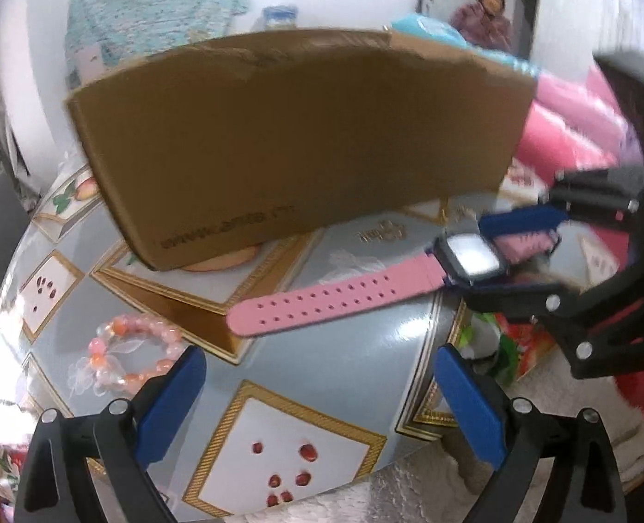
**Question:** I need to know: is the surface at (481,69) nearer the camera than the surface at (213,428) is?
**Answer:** No

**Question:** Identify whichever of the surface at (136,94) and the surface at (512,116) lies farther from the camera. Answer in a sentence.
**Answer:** The farther one is the surface at (512,116).

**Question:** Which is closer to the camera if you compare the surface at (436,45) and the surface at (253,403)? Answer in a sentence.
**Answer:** It's the surface at (253,403).

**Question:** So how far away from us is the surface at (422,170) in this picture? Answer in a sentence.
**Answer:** The depth is 17.0cm.

